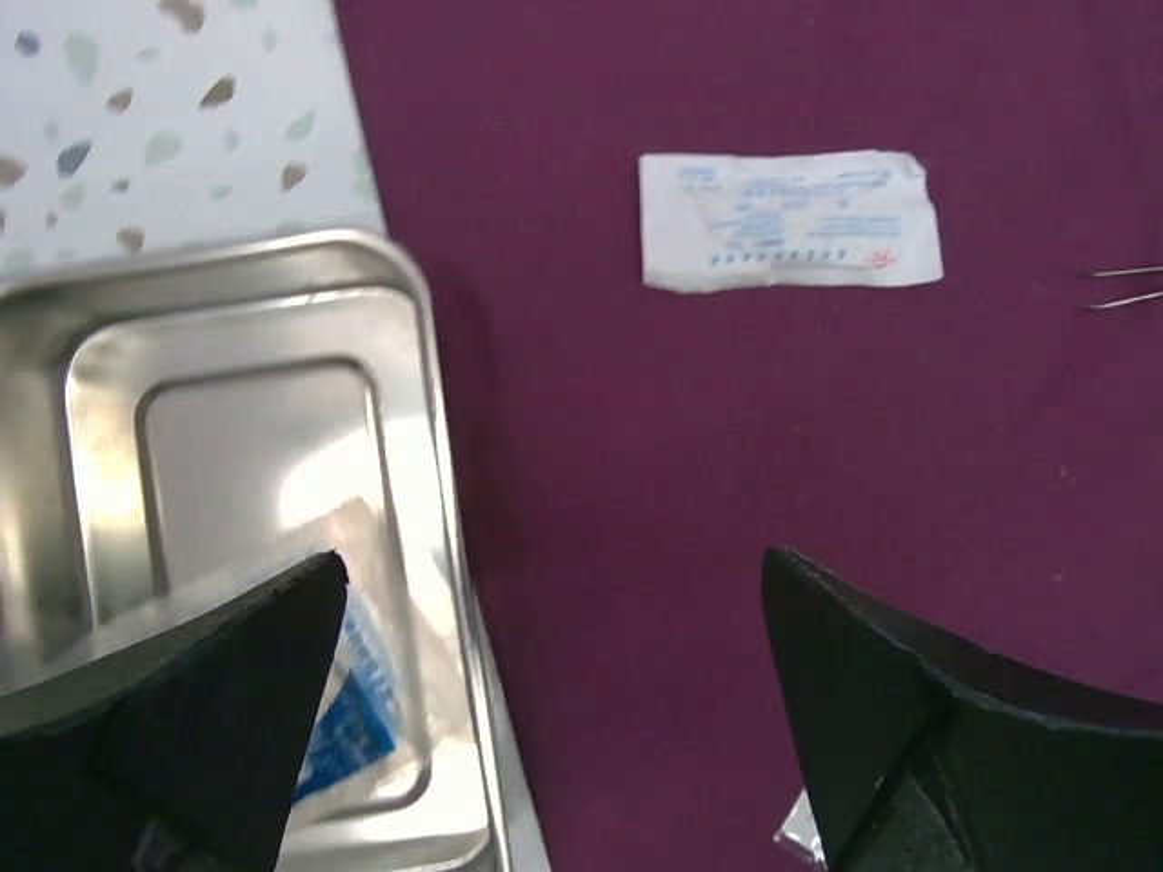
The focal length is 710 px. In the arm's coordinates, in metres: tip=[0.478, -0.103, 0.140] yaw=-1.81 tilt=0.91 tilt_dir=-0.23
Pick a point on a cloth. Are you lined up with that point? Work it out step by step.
Cloth: pixel (951, 440)
Going straight down, the gripper lands at: (569, 529)
Offset right in the image ≈ 0.147 m
Offset up in the image ≈ 0.035 m
Image right, in the arm's axes = (cos(yaw), sin(yaw)) = (cos(-1.81), sin(-1.81)) = (-0.237, -0.972)
Image up, in the arm's axes = (-sin(yaw), cos(yaw)) = (0.972, -0.237)
Move = offset right × image right + offset up × image up = 0.147 × (-0.237, -0.972) + 0.035 × (0.972, -0.237) = (-0.001, -0.151) m
Target = tip + move = (0.478, -0.103) + (-0.001, -0.151) = (0.477, -0.254) m
Distance to move = √((-0.001)² + (-0.151)²) = 0.151 m
Lined up (within 0.02 m)? 0.151 ≥ 0.02, so no
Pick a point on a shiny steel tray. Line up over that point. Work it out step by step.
Shiny steel tray: pixel (200, 400)
Going straight down, the gripper lands at: (569, 529)
Offset right in the image ≈ -0.143 m
Offset up in the image ≈ 0.049 m
Image right, in the arm's axes = (cos(yaw), sin(yaw)) = (cos(-1.81), sin(-1.81)) = (-0.237, -0.972)
Image up, in the arm's axes = (-sin(yaw), cos(yaw)) = (0.972, -0.237)
Move = offset right × image right + offset up × image up = -0.143 × (-0.237, -0.972) + 0.049 × (0.972, -0.237) = (0.082, 0.127) m
Target = tip + move = (0.478, -0.103) + (0.082, 0.127) = (0.560, 0.024) m
Distance to move = √(0.082² + 0.127²) = 0.151 m
Lined up to begin with (within 0.02 m)? 0.151 ≥ 0.02, so no
